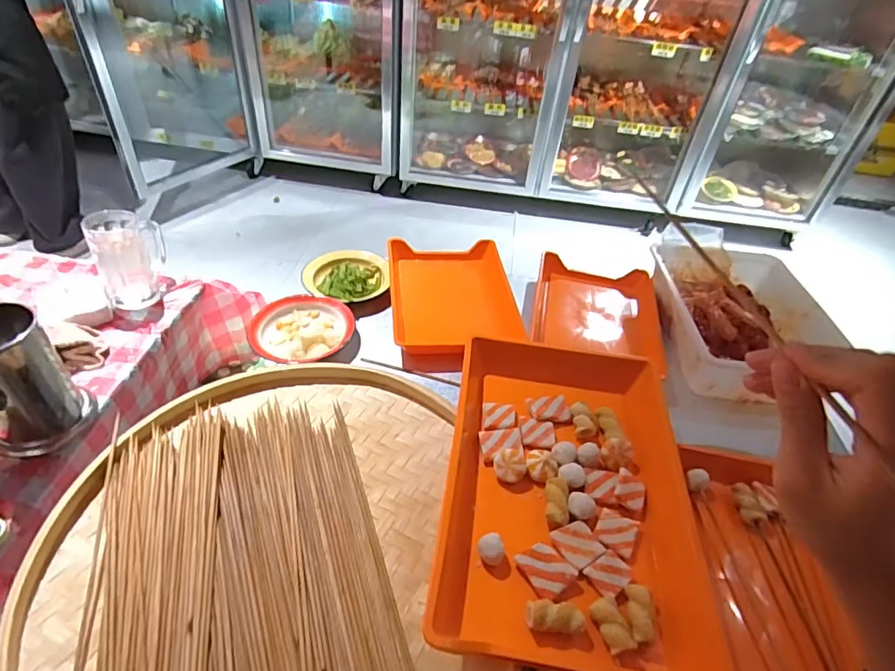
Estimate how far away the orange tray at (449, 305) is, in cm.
85.7
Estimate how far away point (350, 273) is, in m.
0.87
